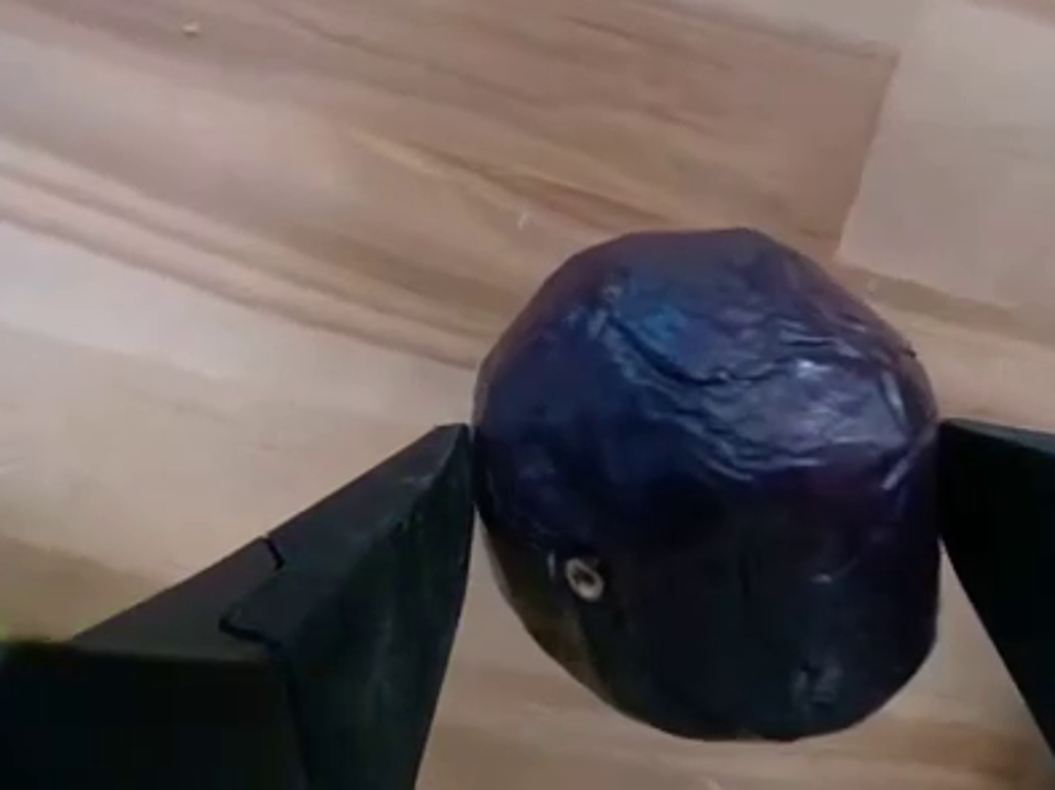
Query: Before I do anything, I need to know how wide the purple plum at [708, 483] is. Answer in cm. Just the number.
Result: 5.1
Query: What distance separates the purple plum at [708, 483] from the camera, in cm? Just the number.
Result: 8.9
